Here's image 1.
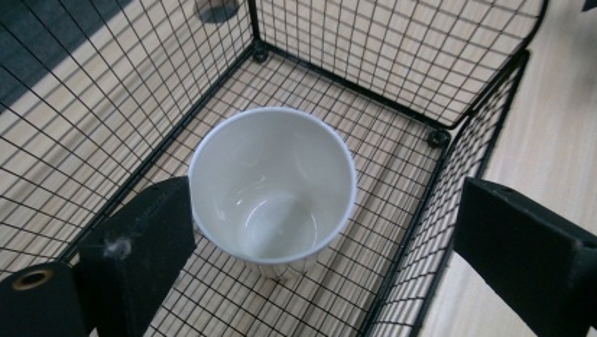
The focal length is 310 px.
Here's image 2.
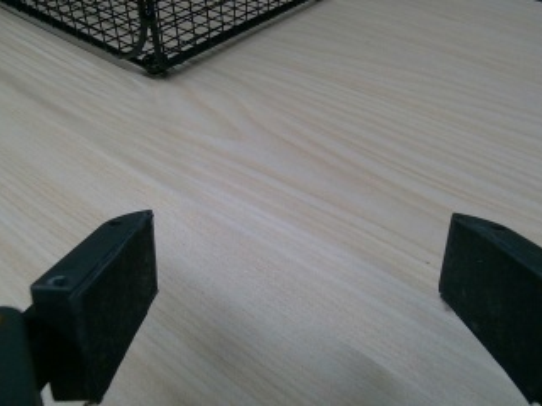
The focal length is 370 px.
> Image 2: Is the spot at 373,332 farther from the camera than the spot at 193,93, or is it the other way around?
The spot at 193,93.
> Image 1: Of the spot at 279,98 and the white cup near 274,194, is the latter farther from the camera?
Nope.
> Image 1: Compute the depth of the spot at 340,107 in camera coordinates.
0.283 metres.
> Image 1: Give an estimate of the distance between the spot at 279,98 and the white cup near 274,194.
0.096 metres.
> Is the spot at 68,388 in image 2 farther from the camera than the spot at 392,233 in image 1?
Nope.
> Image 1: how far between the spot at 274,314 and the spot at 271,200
0.080 metres.
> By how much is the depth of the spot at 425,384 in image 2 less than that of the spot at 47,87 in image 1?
0.173 metres.
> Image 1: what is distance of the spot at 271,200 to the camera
0.239 metres.
